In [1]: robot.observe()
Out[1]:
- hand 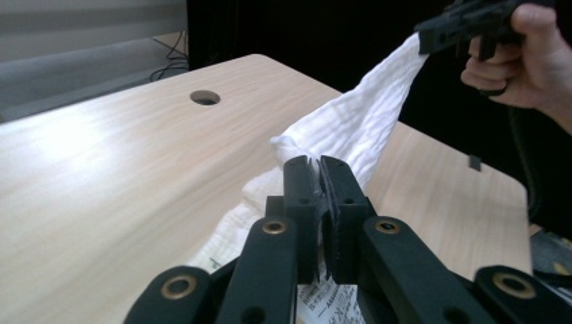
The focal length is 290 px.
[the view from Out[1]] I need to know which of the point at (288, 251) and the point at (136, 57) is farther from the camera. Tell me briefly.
The point at (136, 57) is further away.
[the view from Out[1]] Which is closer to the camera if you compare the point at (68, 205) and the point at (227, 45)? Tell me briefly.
It looks like the point at (68, 205) is nearer.
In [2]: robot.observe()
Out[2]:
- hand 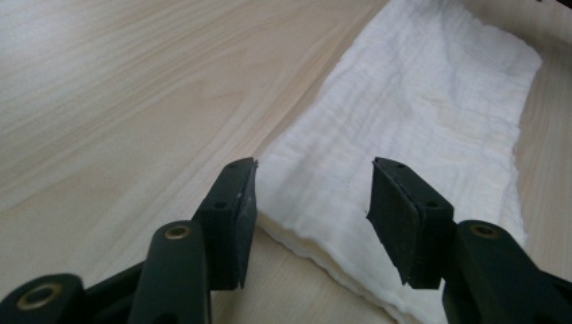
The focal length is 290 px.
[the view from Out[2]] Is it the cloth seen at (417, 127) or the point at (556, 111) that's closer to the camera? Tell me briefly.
the cloth seen at (417, 127)
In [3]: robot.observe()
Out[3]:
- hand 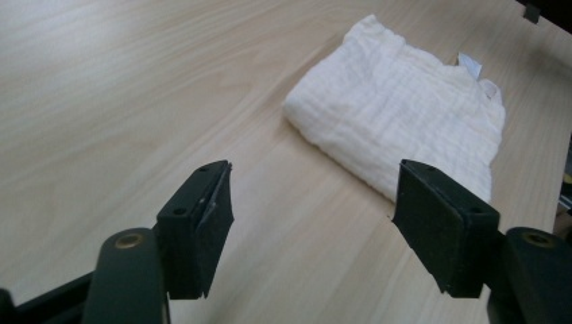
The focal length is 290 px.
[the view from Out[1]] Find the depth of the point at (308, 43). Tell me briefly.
Roughly 101.7 cm.
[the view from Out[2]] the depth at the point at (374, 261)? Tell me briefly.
The camera is 13.0 cm from the point at (374, 261).
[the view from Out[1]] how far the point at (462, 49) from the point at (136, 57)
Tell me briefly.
About 201.5 cm.
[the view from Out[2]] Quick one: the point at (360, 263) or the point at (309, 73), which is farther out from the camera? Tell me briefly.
The point at (309, 73) lies farther out.
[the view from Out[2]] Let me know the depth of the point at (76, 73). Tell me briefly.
About 15.1 cm.
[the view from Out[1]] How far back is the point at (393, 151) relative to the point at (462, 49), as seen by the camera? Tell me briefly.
Roughly 17.7 cm.
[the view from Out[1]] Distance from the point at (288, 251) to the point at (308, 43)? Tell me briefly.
105.0 cm or so.
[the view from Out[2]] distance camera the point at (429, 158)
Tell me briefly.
It's roughly 18.3 cm from the lens.
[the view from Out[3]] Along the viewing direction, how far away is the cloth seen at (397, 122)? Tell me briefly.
Estimated at 20.3 cm.
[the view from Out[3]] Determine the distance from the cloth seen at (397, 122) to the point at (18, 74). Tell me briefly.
About 24.4 cm.
